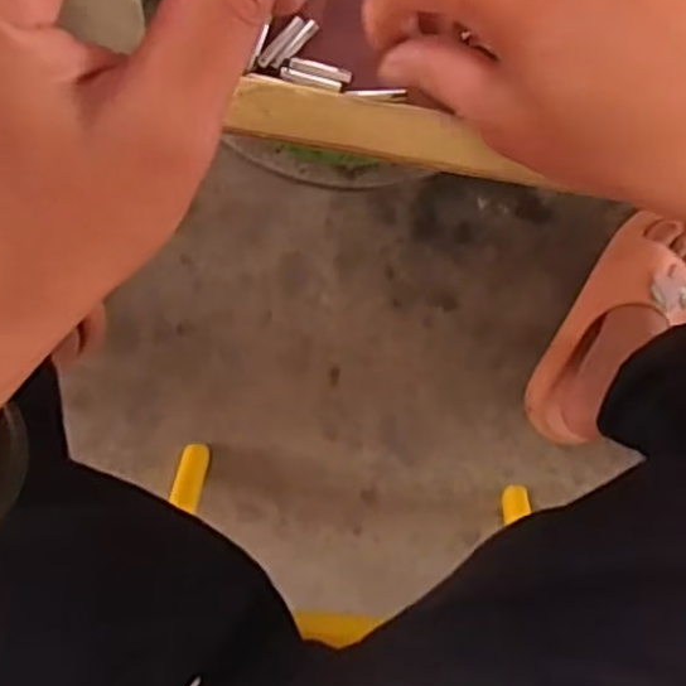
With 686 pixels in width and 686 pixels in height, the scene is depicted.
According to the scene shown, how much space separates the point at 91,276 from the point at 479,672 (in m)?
0.387

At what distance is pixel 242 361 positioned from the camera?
827 millimetres

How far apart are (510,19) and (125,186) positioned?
100 millimetres

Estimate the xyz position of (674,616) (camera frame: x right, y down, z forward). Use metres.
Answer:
(0.181, 0.146, 0.449)

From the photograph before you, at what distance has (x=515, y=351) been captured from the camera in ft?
2.709

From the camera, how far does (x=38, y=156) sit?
156 millimetres

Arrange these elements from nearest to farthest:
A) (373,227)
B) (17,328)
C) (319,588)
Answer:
(17,328) → (373,227) → (319,588)

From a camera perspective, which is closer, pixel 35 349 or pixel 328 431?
pixel 35 349

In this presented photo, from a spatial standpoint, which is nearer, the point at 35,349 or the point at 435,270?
the point at 35,349

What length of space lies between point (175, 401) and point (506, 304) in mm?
342

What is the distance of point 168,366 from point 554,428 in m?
0.378

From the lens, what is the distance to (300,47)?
274mm

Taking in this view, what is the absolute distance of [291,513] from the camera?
2.804 ft

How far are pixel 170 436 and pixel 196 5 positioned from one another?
71.5cm

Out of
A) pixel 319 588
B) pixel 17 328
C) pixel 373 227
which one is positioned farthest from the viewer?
pixel 319 588

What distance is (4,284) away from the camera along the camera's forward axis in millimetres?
177

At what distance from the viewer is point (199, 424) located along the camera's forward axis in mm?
837

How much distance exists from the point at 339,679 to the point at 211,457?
368 millimetres

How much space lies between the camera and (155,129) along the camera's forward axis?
0.158 m

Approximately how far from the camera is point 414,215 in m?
0.782

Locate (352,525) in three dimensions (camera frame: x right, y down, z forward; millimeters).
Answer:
(13, 179, 862)

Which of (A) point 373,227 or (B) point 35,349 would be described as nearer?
(B) point 35,349

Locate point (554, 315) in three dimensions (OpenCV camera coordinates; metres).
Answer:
(0.217, -0.029, 0.810)
